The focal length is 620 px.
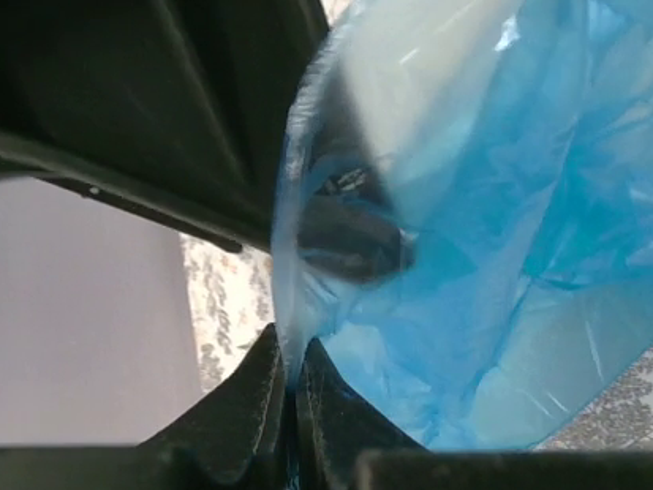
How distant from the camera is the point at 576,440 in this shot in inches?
14.73

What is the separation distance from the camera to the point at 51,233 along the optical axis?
0.601 metres

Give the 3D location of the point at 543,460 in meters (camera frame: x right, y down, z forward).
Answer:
(0.012, 0.012, 0.034)

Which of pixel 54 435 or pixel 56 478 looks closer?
pixel 56 478

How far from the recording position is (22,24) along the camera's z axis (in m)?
0.103

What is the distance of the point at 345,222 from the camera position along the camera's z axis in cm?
12.3

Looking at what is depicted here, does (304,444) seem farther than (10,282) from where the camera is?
No

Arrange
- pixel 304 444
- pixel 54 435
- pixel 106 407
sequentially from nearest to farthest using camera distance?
pixel 304 444 → pixel 54 435 → pixel 106 407

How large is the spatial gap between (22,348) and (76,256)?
0.106 meters

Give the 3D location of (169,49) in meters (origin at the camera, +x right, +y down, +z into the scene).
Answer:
(-0.027, -0.034, 0.108)

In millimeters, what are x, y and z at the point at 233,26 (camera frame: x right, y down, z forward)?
(-17, -39, 110)

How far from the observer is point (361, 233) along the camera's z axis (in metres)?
0.125

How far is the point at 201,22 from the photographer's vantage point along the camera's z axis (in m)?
0.109

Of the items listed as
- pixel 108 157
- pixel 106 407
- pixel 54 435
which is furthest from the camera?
pixel 106 407

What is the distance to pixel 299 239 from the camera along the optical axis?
0.391ft

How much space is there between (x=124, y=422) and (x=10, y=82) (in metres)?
0.551

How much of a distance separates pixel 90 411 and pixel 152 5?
547 millimetres

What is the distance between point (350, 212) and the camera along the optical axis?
123 millimetres

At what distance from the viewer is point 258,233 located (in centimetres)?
11.8
